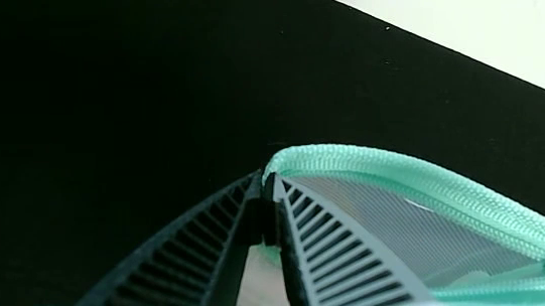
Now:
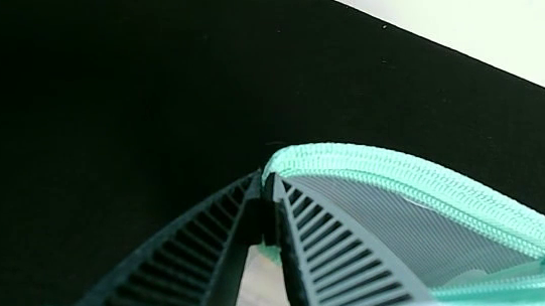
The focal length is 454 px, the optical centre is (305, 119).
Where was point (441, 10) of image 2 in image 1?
[445, 13]
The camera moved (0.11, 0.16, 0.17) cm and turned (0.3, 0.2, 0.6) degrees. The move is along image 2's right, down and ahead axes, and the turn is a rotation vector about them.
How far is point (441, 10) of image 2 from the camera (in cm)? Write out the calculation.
In image 1: (445, 13)
Lens distortion: small
Corrected for the turn = (445, 13) rotated by (-0.3, -0.2, -0.6) degrees = (442, 14)
Parallax in y = 14 − 10 = 4 px, too small to triangulate
Depth by eye ≈ 25.6 cm
